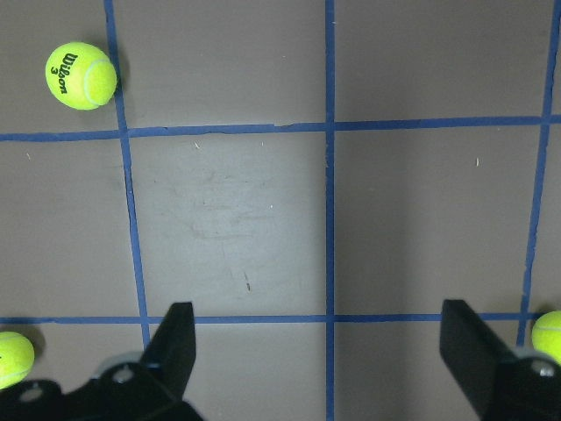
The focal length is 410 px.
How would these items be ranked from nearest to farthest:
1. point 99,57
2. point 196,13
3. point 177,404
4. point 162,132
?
point 177,404, point 99,57, point 196,13, point 162,132

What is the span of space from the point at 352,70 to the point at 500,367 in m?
0.395

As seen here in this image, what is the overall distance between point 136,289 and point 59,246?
0.356 feet

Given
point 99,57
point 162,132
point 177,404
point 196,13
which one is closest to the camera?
point 177,404

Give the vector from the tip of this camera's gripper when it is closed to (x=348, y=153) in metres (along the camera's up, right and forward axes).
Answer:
(0.102, 0.058, 0.312)

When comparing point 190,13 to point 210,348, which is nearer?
point 190,13

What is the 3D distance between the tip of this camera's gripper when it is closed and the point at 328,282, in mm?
356

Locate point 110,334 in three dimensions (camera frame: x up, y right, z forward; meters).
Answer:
(-0.164, -0.233, 0.536)

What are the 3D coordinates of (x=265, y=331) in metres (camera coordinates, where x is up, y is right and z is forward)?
(-0.158, -0.029, 0.527)

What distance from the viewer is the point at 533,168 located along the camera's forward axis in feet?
1.536

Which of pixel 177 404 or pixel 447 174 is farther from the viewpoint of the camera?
pixel 447 174

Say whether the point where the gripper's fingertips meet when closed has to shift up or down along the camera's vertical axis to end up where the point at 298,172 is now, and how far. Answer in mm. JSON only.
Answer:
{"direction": "up", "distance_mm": 81}

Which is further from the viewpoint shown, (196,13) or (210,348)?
(210,348)

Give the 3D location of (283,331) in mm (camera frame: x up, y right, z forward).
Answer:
(-157, -5, 526)

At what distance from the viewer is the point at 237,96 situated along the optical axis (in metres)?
0.461

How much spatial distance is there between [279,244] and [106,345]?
269mm

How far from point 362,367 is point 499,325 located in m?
0.180

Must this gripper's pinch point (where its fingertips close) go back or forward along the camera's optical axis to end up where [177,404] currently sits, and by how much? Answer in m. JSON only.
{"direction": "back", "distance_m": 0.078}

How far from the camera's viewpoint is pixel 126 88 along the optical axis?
0.463 m

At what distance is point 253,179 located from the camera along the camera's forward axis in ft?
1.582

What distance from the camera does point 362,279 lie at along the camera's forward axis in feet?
1.662

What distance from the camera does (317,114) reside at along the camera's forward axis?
0.463 metres

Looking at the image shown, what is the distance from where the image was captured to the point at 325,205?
487 mm

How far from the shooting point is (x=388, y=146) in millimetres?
468

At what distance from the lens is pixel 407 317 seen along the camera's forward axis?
516 millimetres

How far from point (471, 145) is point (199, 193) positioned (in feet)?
1.045
